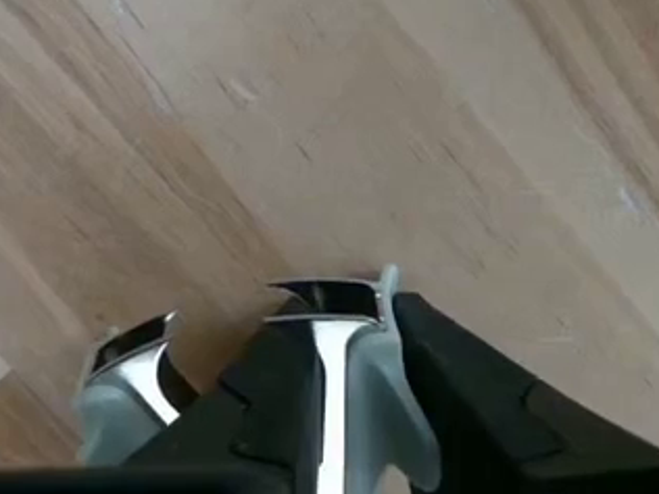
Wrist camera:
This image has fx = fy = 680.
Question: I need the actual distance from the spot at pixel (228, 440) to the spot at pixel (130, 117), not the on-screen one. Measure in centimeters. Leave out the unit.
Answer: 6.2

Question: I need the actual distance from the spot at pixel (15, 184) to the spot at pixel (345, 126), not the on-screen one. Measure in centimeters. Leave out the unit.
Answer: 5.6

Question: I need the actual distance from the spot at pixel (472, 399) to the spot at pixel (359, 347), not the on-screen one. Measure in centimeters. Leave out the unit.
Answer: 2.5

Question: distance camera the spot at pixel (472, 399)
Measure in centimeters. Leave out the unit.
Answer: 7.1

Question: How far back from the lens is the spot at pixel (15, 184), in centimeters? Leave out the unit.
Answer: 10.9

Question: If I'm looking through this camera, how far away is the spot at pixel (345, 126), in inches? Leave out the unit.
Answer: 4.1

